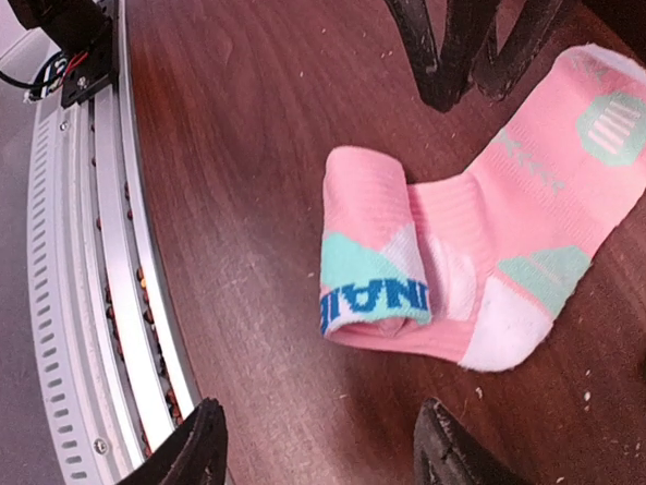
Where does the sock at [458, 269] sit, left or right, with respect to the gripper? I'd say right.
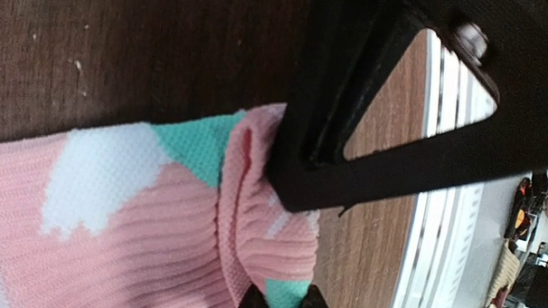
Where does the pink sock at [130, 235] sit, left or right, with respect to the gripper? I'd say left.
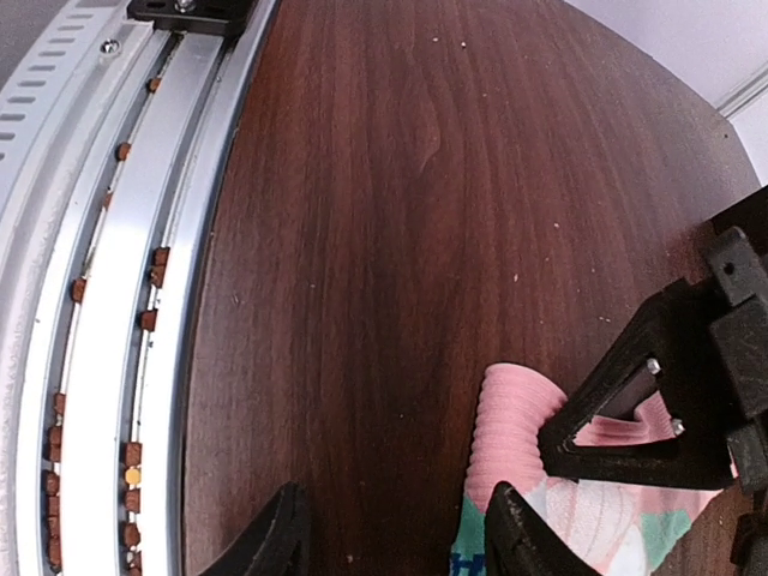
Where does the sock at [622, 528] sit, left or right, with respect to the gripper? I'd say right.
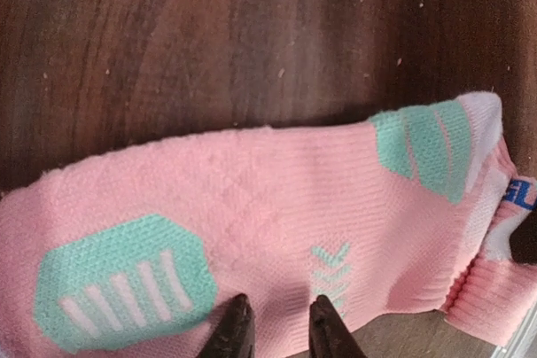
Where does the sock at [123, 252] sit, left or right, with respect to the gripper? I'd say left.
